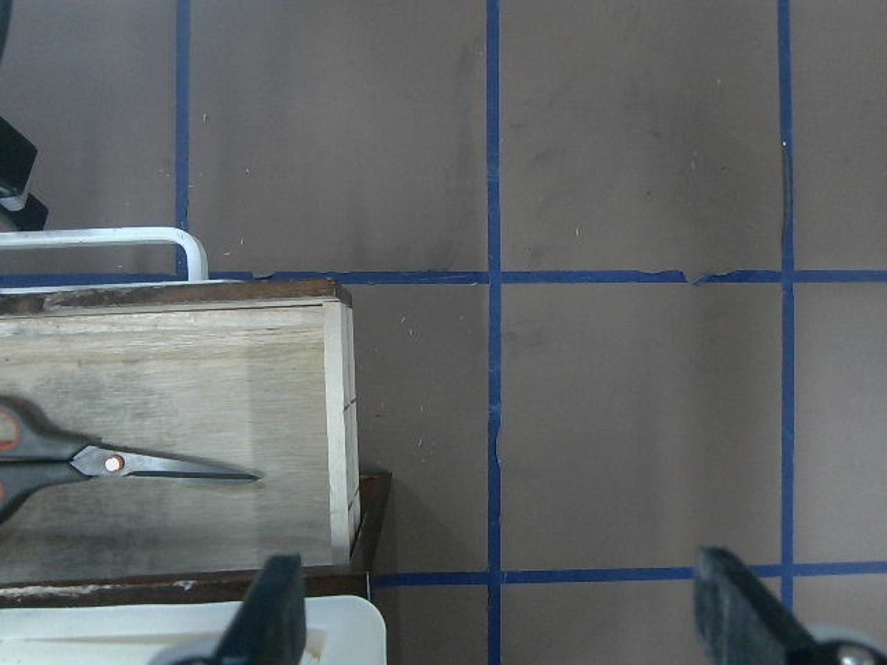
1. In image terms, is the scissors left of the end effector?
yes
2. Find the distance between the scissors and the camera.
about 36.3 centimetres
